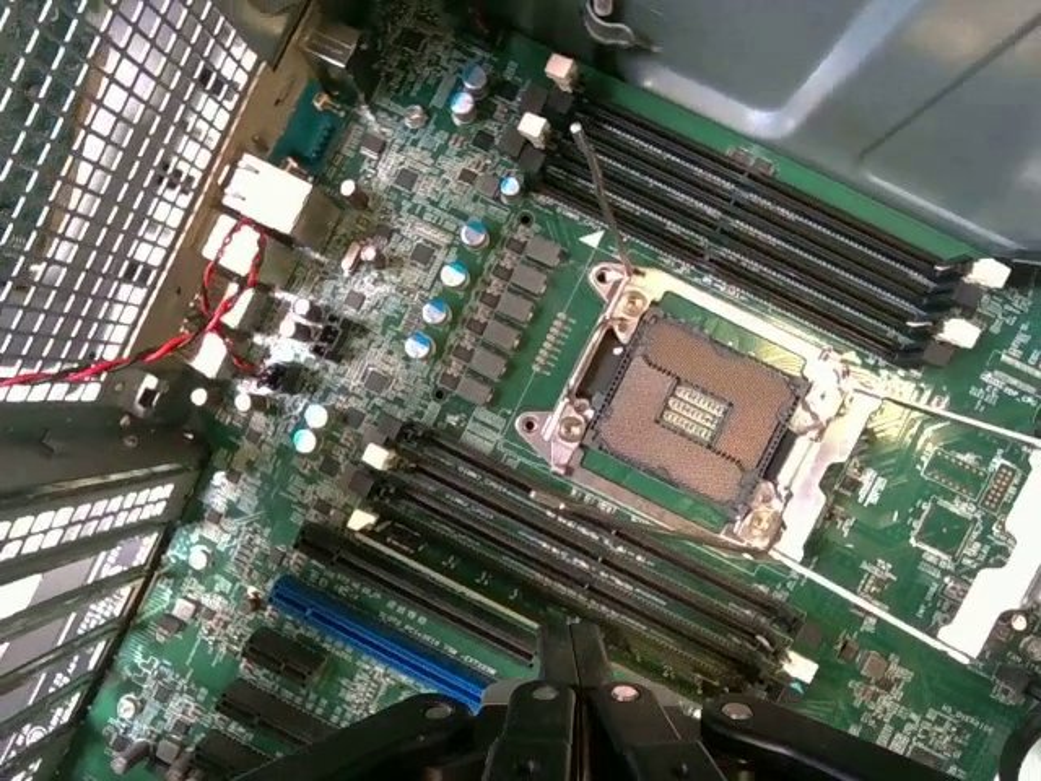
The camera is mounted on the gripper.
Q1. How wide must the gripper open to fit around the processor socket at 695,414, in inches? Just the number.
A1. 2

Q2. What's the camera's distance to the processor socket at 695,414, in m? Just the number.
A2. 0.22

